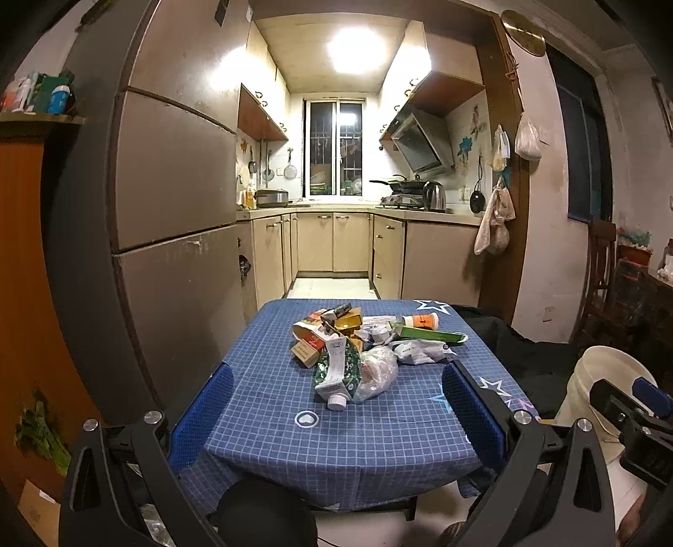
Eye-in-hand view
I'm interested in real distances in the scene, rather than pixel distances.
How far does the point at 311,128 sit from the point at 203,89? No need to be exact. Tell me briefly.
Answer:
275 cm
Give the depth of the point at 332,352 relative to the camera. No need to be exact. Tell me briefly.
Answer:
Approximately 44 cm.
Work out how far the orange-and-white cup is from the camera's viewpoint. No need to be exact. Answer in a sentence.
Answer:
It's 56 cm away.
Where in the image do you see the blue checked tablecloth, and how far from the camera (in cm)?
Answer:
337,438, 32 cm
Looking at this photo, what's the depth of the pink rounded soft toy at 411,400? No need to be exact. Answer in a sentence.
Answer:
I can't tell, because I don't see any pink rounded soft toy.
